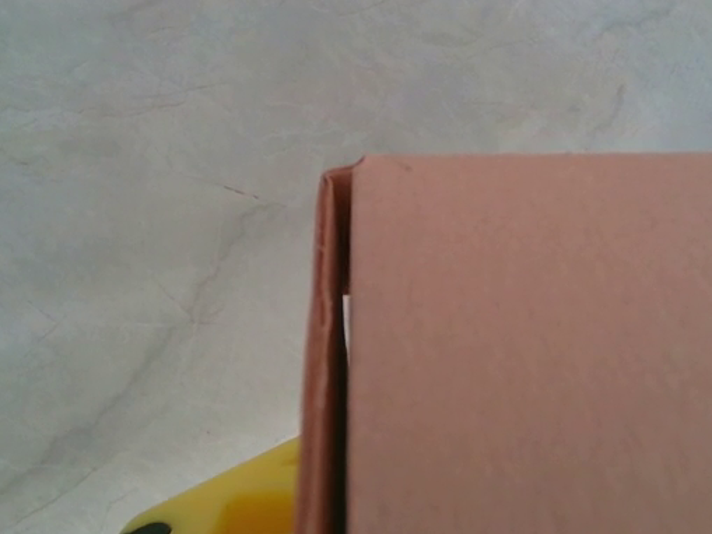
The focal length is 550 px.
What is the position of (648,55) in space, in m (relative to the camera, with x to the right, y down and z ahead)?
(0.262, -0.190, 0.483)

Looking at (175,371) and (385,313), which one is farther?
(175,371)

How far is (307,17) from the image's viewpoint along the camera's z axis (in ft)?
1.06

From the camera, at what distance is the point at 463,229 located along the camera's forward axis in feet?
0.20

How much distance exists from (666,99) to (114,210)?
18.16 inches

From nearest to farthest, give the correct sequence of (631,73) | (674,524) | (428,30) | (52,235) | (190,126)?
(674,524), (52,235), (190,126), (428,30), (631,73)

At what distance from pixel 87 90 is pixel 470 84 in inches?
9.34

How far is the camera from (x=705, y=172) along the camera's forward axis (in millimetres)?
61

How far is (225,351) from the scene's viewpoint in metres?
0.25

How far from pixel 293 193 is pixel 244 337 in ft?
0.26

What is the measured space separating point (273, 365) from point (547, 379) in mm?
214

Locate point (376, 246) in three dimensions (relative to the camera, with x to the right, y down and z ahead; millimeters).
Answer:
(2, -2, 61)

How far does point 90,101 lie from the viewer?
0.25 metres

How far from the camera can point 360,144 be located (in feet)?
1.03

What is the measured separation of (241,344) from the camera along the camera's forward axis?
0.25m

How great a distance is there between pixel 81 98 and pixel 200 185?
66 millimetres

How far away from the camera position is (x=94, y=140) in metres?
0.25

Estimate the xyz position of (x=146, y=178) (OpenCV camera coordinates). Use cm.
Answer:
(-9.8, -4.1, 25.6)

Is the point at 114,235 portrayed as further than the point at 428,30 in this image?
No

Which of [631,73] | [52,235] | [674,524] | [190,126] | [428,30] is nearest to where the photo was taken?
[674,524]

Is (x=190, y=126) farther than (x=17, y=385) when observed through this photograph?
Yes

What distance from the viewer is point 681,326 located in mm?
54

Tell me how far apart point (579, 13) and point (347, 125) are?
10.77 inches
